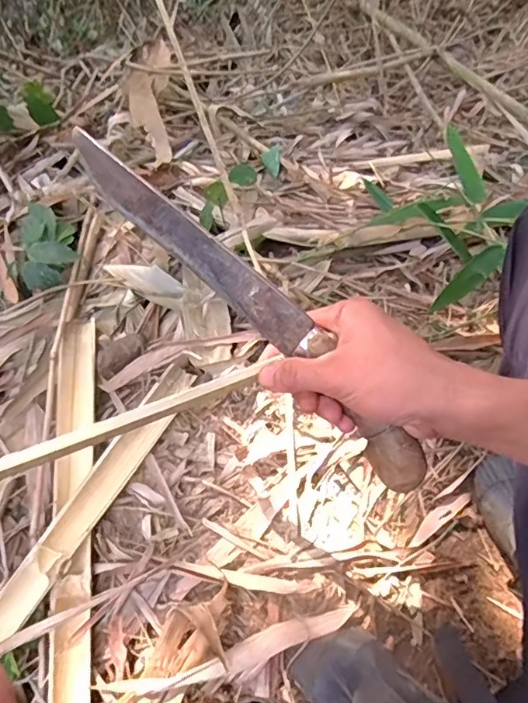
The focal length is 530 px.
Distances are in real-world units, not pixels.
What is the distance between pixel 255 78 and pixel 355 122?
476 mm

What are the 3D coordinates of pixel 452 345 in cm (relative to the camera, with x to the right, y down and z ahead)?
(27.1, -0.8, 76.2)

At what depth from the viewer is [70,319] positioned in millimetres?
785

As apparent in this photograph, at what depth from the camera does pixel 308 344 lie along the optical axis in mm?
358

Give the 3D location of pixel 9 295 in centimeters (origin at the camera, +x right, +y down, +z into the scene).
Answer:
(-38.3, -8.5, 79.8)

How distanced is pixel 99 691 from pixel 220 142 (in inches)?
40.92

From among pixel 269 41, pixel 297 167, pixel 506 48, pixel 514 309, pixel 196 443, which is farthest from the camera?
pixel 269 41

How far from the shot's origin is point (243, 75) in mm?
1782

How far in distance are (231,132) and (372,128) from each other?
50.4 cm

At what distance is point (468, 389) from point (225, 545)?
45.7cm

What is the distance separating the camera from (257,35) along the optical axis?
2.40m

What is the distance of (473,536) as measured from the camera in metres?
0.67

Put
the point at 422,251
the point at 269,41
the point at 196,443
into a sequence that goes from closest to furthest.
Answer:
the point at 196,443, the point at 422,251, the point at 269,41

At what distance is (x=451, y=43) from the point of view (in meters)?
2.14

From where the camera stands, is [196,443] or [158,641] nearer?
[158,641]

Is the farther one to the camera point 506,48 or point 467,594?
point 506,48

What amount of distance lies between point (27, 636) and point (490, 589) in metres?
0.55

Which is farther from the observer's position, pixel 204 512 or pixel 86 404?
pixel 86 404

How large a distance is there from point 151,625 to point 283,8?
8.402 ft

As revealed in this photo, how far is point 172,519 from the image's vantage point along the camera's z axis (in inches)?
27.33

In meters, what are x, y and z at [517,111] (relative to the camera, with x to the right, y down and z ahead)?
(0.614, -0.582, 1.283)

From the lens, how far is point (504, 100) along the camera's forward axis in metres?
1.30

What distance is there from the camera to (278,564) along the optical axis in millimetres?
653
